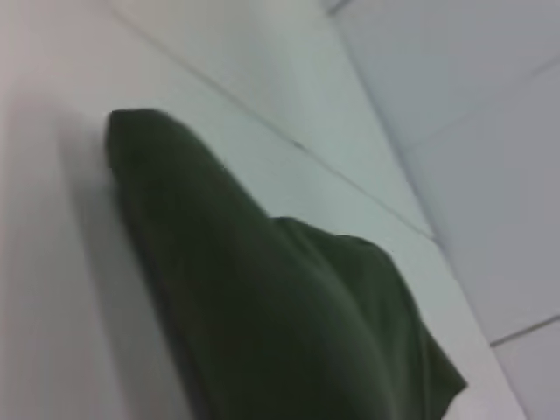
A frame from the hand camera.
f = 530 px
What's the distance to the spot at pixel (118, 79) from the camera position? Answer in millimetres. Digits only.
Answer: 316
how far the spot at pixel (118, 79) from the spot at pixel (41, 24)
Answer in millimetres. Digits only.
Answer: 50
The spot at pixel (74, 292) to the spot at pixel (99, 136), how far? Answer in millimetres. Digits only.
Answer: 95
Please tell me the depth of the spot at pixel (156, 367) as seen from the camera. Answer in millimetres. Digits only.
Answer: 221
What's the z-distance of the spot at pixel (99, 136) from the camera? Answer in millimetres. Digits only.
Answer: 271
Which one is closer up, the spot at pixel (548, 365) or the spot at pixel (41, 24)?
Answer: spot at pixel (41, 24)
